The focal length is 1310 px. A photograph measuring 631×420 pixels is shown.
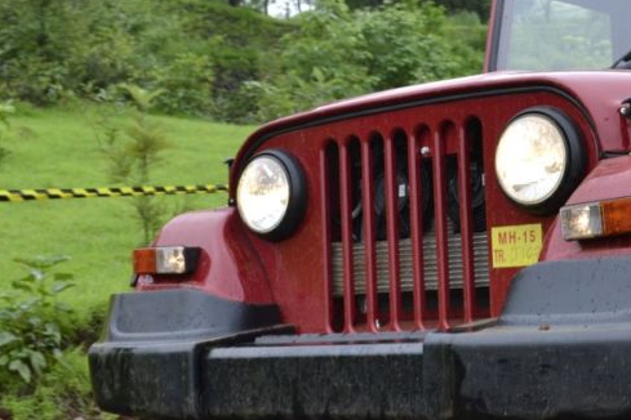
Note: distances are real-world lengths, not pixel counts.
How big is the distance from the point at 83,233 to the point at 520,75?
6368 mm

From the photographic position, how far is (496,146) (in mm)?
3230

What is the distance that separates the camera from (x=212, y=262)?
12.4ft

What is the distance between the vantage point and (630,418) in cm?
273

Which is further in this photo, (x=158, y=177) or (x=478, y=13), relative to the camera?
(x=478, y=13)

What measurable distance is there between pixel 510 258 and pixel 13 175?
26.1 ft

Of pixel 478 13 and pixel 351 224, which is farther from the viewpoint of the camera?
pixel 478 13

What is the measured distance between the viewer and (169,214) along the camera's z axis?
9464mm

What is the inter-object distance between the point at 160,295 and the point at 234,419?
500 millimetres

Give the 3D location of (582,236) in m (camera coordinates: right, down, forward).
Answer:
(0.59, 0.06, 2.89)

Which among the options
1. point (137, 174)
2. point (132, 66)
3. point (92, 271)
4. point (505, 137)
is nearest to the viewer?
point (505, 137)

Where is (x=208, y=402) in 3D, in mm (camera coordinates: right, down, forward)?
(-266, 488, 3404)

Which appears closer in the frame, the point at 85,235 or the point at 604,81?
the point at 604,81

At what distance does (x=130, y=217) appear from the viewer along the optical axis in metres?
9.76

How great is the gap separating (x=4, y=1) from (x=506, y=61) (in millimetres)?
11400

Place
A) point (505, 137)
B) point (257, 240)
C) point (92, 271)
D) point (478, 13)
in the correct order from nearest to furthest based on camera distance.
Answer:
point (505, 137)
point (257, 240)
point (92, 271)
point (478, 13)

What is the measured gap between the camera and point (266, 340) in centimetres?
356

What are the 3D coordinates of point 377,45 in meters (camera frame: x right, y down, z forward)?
(0.85, -2.27, 18.15)

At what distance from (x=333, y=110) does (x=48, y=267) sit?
4.03m

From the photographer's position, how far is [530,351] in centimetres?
275

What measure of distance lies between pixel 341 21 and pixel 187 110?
3046 millimetres

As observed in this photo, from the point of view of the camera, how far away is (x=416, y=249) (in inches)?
133

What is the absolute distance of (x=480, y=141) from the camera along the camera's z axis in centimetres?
331
